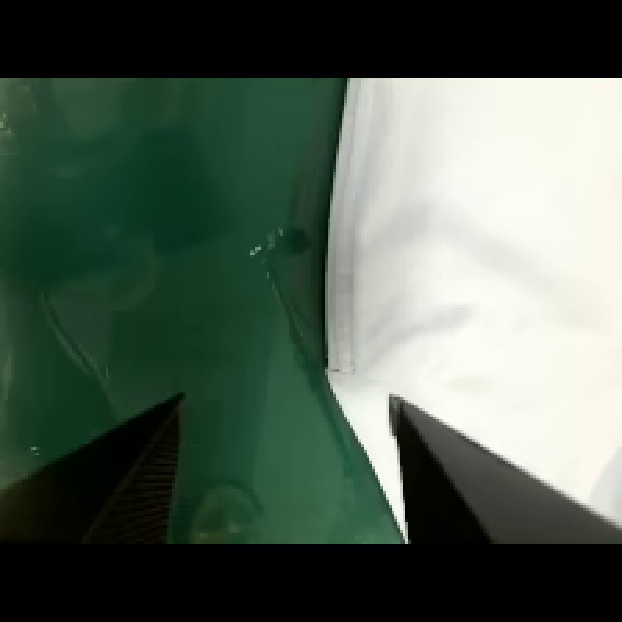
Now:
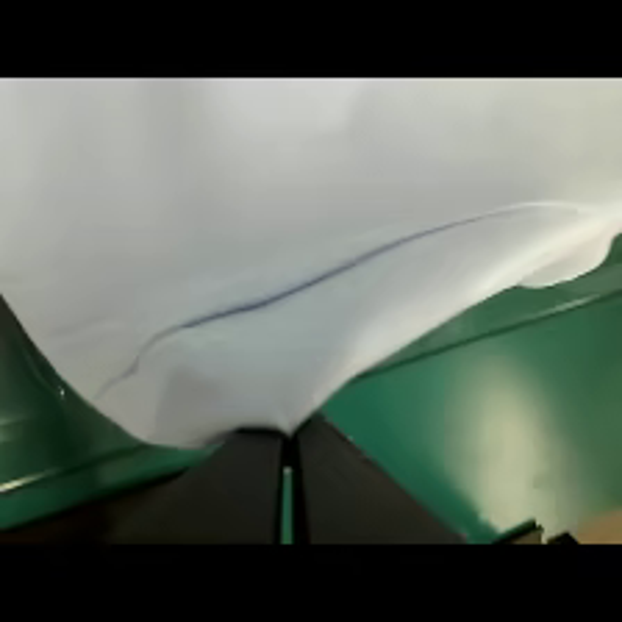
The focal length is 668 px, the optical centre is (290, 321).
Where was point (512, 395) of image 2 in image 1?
out of view
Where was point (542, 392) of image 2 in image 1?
out of view
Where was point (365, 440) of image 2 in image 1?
out of view
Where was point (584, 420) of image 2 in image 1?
out of view
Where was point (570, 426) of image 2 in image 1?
out of view
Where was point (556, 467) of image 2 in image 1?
out of view
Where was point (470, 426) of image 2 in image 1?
out of view
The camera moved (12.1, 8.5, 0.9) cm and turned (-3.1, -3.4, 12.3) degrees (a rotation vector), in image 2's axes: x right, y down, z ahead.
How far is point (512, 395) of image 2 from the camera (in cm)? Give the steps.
Same point in image 1: out of view, so can't triangulate
Depth by eye ≈ 40.7 cm
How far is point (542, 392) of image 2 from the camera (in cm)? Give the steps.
Same point in image 1: out of view, so can't triangulate
Depth by eye ≈ 41.7 cm
